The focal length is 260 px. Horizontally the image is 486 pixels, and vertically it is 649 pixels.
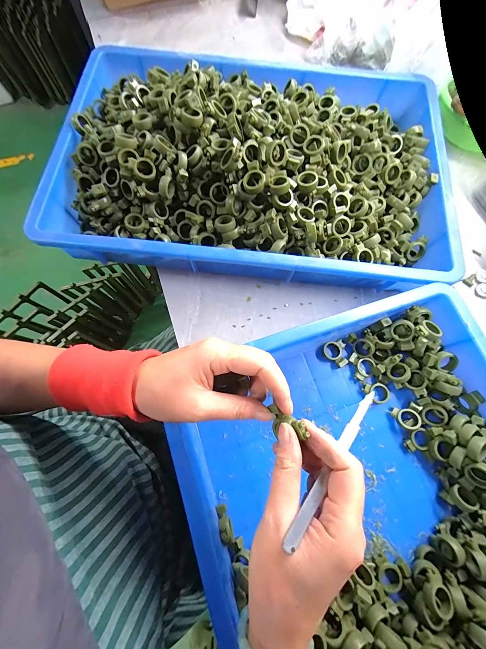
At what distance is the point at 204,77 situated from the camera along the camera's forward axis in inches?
14.19

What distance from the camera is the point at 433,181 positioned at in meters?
0.37

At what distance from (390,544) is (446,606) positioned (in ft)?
0.19

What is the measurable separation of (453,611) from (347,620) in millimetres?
104

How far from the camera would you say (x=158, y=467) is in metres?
0.35

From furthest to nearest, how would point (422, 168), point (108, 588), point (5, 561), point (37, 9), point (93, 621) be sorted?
point (37, 9) → point (422, 168) → point (108, 588) → point (93, 621) → point (5, 561)

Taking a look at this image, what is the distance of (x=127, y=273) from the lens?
1.00 meters

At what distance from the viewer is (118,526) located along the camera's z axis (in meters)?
0.27

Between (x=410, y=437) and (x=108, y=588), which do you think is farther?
(x=410, y=437)

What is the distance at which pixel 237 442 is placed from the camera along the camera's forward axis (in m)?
0.33

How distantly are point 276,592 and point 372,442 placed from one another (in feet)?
0.75

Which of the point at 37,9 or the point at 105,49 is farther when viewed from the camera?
the point at 37,9

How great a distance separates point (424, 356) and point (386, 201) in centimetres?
22.0

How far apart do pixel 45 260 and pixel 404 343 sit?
1572mm

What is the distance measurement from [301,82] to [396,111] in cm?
17.8

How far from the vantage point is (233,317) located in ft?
1.25

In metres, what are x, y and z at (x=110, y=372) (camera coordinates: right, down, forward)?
(-0.112, 0.040, 0.215)

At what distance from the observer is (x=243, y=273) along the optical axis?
39.1 cm

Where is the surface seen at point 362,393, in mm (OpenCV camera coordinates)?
(161, 94, 353)

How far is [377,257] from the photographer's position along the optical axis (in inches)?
13.81

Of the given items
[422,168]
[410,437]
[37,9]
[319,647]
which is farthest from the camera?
[37,9]

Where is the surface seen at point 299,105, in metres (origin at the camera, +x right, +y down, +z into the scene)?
(0.083, -0.325, 0.387)
